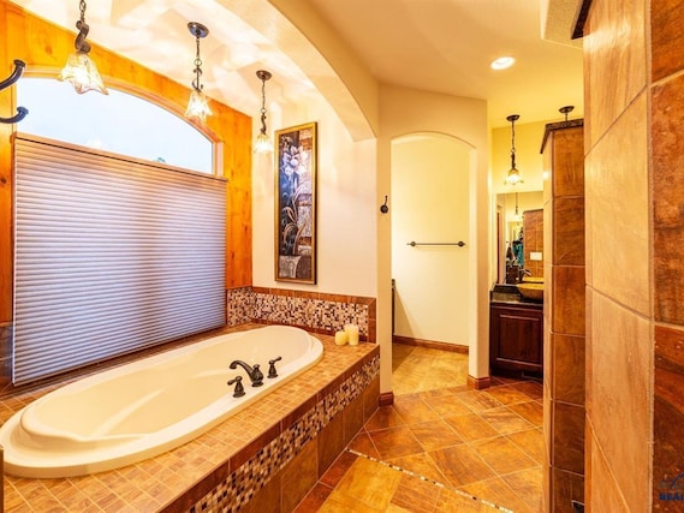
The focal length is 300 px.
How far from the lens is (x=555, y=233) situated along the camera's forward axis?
111 cm

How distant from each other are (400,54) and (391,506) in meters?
2.84

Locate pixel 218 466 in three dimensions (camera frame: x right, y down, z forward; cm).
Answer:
(-49, 83, 118)

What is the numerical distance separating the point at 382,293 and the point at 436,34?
1.90m

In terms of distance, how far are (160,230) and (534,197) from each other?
153 inches

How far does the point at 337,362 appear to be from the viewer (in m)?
2.18

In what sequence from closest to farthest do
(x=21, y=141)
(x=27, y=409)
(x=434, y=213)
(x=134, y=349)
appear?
1. (x=27, y=409)
2. (x=21, y=141)
3. (x=134, y=349)
4. (x=434, y=213)

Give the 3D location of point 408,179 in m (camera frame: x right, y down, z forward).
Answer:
(0.92, -1.06, 4.04)

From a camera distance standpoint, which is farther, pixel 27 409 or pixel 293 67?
pixel 293 67

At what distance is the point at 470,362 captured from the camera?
9.55ft

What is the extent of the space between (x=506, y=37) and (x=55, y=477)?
3.20 m

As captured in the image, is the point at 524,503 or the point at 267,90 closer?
the point at 524,503

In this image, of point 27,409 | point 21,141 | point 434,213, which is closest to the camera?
point 27,409

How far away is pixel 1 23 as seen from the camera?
1.68 m

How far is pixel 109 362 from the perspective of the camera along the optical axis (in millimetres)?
2149

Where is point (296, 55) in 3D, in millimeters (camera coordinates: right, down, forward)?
(-264, -1181, 1747)

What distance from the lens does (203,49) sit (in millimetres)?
2162

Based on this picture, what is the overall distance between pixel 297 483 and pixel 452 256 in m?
3.07

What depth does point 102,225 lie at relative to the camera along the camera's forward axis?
2.08 meters

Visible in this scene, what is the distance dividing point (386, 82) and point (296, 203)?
135 cm

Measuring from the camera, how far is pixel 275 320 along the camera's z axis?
10.2 feet

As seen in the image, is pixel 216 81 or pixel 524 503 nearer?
pixel 524 503

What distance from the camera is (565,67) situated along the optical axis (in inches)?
86.3
